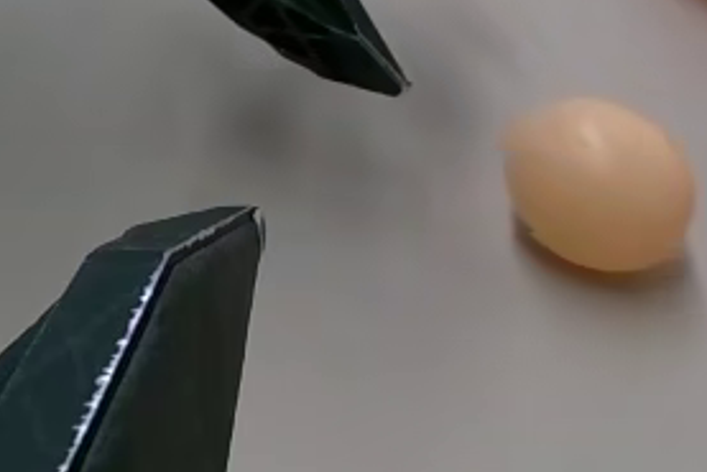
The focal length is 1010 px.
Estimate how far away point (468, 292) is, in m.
0.245
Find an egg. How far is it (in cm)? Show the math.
Location: (603, 184)
Edge pixels: (509, 186), (695, 186)
Size in the image = 695 - 509 = 186 px
Real size: about 4.6 cm
Depth = focal length * real size / size in the image = 1010 * 4.6 / 186 = 25.0 cm
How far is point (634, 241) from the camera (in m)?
0.242
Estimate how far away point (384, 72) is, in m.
0.256
